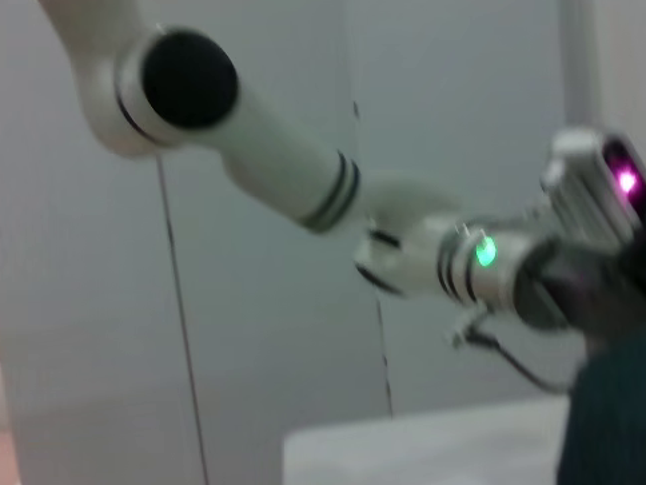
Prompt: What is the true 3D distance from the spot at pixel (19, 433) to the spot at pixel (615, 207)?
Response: 1.661m

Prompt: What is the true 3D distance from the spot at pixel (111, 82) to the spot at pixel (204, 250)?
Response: 1.206m

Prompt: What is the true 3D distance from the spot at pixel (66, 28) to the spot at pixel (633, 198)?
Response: 0.353m

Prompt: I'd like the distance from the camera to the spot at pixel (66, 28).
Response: 0.512m

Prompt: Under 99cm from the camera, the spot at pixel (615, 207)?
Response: Yep

